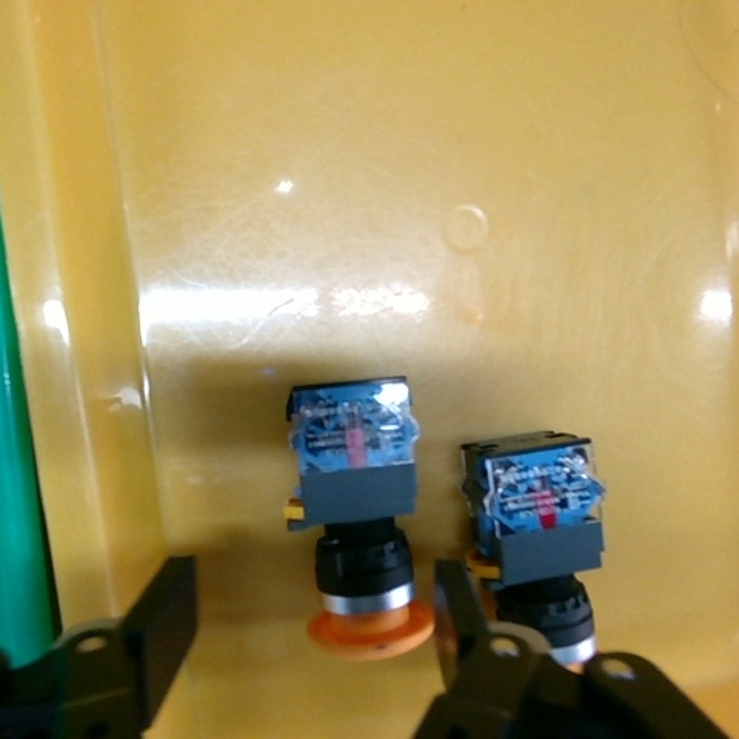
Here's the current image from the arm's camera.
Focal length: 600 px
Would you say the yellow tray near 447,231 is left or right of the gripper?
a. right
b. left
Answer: a
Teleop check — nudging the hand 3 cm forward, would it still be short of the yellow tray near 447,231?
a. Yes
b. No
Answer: a
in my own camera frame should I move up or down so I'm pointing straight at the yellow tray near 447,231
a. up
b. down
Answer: a
